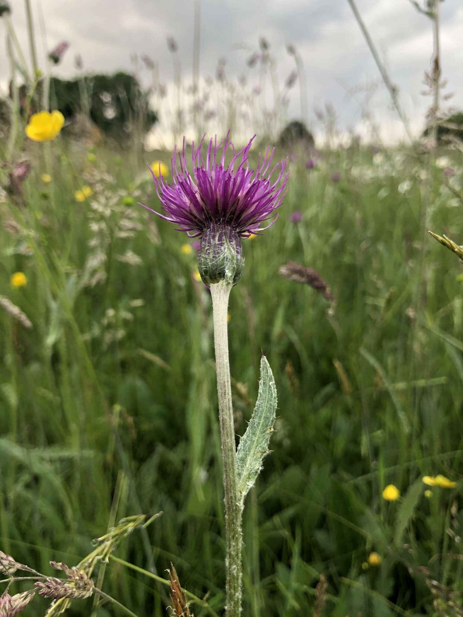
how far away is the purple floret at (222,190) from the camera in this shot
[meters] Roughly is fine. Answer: 0.15
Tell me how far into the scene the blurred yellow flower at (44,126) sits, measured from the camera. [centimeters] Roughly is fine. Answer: 29
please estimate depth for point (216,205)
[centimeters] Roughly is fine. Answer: 15
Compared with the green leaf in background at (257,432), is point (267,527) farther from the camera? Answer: yes
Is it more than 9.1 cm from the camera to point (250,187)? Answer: yes
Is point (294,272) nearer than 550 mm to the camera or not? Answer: yes
